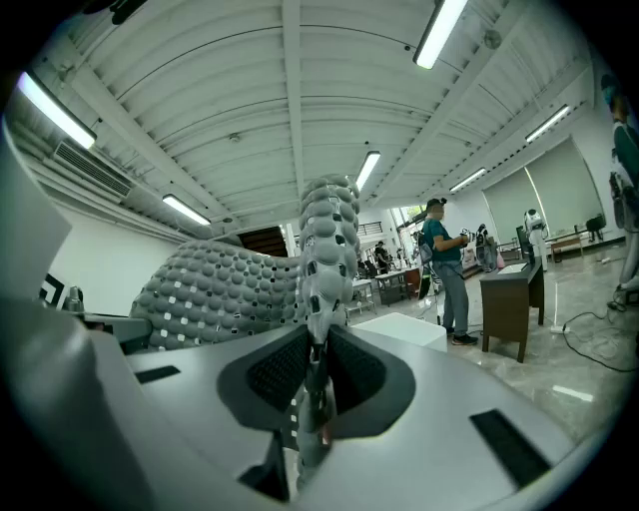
**Question:** From the camera, how far is the mat at [216, 283] in metres? A rough figure will do. Format: JSON
**Answer:** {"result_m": 0.2}

**Question:** Say which is nearer to the lens: the spot at pixel [377, 173] or the spot at pixel [367, 281]. Format: JSON
**Answer:** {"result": "spot at pixel [377, 173]"}

**Question:** Which of the two, the spot at pixel [257, 195] or the spot at pixel [324, 166], is further from the camera? Format: JSON
**Answer:** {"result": "spot at pixel [257, 195]"}

**Question:** what is distance of the spot at pixel [247, 217] to the camera
(in metres) A rough figure will do. Format: JSON
**Answer:** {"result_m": 3.4}

**Question:** Which sits in front relative to the camera, the spot at pixel [382, 158] or the spot at pixel [416, 280]? Format: JSON
**Answer:** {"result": "spot at pixel [382, 158]"}

**Question:** How far is the spot at pixel [377, 173] from the mat at [216, 283] in metres? A rough figure will do. Format: JSON
**Answer:** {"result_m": 3.2}

**Question:** what is distance between the spot at pixel [382, 158] and the spot at pixel [324, 166]
(in metres) A rough figure will do. Format: JSON
**Answer:** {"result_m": 1.0}

